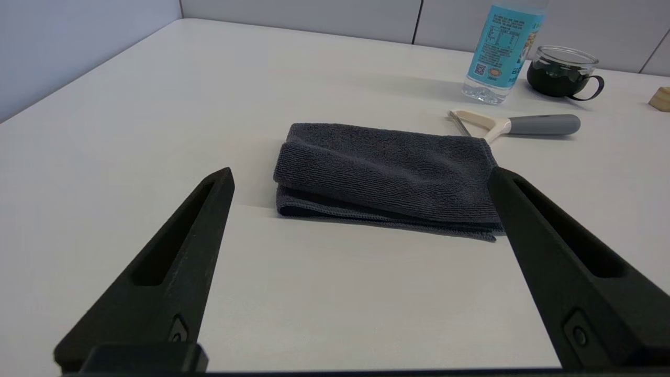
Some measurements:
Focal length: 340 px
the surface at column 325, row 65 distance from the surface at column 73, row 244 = 36.7 cm
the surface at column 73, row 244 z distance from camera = 21.2 cm
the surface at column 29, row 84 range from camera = 32.8 cm
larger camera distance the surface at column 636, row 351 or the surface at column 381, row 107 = the surface at column 381, row 107
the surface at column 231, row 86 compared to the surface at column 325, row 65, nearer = the surface at column 231, row 86
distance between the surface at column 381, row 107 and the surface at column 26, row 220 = 32.8 cm
